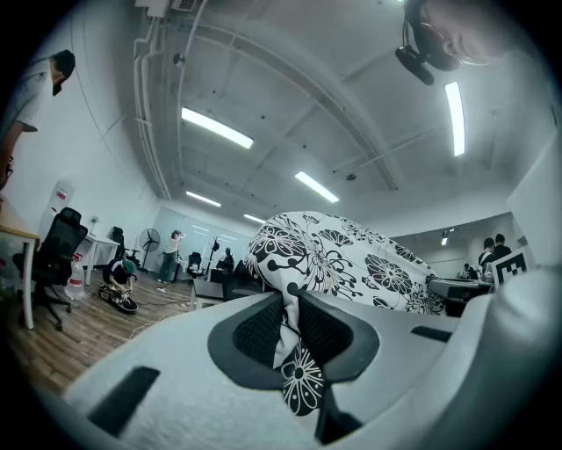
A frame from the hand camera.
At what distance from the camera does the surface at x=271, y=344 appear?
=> 0.08 m
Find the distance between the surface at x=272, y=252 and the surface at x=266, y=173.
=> 3.88 m
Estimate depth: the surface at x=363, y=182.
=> 2.82 m
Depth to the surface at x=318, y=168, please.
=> 3.00 m
